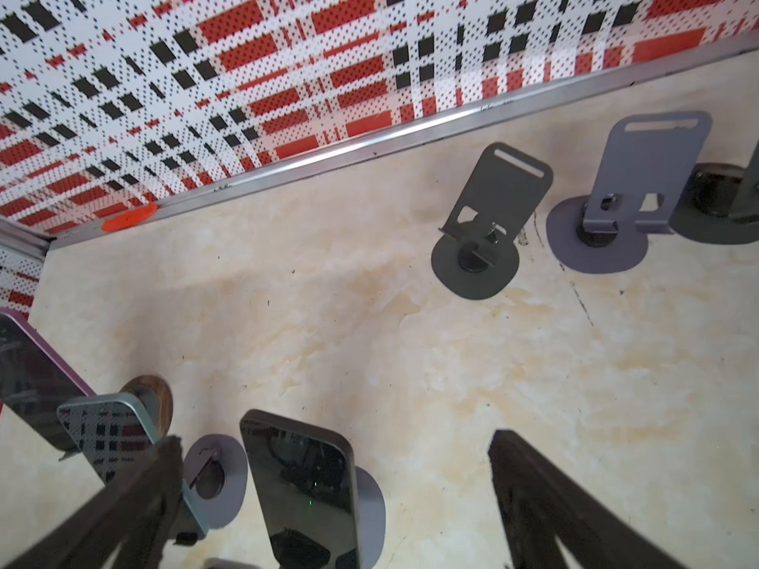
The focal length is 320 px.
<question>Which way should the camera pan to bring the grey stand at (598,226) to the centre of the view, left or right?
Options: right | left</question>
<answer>right</answer>
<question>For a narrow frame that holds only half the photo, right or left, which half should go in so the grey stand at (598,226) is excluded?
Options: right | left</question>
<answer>left</answer>
